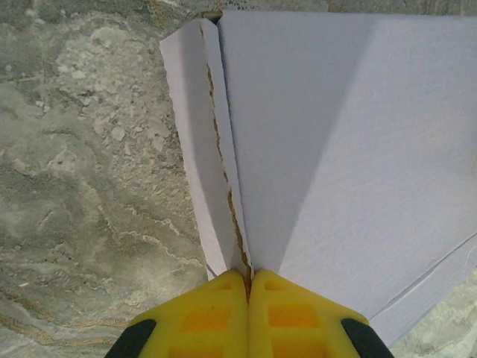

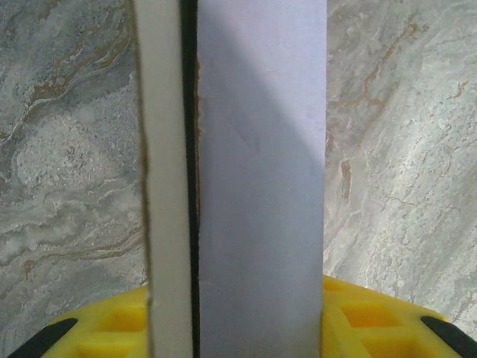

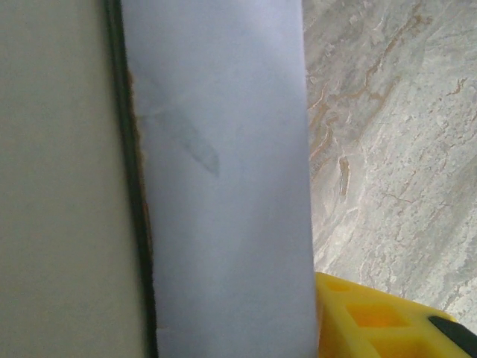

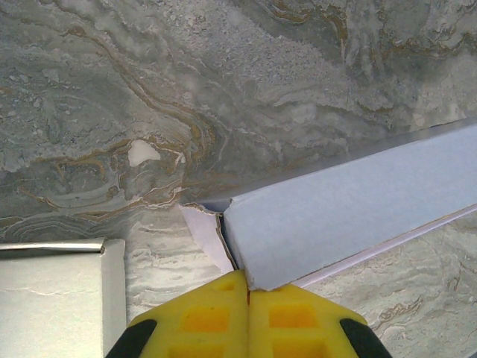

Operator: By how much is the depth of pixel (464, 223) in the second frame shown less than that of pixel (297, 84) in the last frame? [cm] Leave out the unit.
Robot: 5.4
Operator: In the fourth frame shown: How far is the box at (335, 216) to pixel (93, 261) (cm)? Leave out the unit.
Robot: 14.6
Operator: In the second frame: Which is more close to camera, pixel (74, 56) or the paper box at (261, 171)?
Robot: paper box at (261, 171)
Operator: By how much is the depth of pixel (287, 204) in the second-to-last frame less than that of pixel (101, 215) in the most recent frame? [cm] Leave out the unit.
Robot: 13.4
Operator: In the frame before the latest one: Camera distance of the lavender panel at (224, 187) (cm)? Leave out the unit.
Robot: 6.4
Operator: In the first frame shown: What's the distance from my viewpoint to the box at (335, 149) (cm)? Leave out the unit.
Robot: 10.6
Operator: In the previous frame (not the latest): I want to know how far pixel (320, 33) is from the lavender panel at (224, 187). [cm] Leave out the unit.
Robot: 15.2
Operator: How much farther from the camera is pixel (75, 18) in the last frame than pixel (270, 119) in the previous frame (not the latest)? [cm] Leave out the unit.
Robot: 13.0
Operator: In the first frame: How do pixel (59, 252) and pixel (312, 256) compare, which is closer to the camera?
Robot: pixel (59, 252)
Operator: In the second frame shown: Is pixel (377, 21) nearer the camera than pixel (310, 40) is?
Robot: no
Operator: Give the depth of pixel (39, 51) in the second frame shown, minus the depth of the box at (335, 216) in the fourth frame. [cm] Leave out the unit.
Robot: 10.2
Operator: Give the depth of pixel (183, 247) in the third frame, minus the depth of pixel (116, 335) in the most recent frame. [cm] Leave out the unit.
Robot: -12.4
